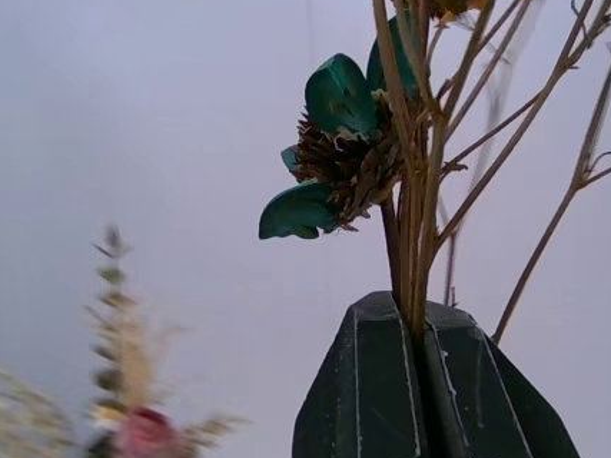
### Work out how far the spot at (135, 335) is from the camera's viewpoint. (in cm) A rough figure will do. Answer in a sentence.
The spot at (135, 335) has a depth from the camera of 33 cm.

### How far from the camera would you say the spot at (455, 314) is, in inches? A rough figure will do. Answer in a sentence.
The estimated depth of the spot at (455, 314) from the camera is 3 in.

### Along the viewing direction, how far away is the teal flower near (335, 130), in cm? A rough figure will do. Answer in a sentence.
Seen from the camera, the teal flower near (335, 130) lies at a depth of 10 cm.

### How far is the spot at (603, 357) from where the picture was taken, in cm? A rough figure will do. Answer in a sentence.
The spot at (603, 357) has a depth from the camera of 57 cm.

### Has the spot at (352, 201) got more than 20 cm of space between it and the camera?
No.

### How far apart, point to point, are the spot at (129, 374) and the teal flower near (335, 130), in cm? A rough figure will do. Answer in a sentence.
The vector from the spot at (129, 374) to the teal flower near (335, 130) has a length of 26 cm.

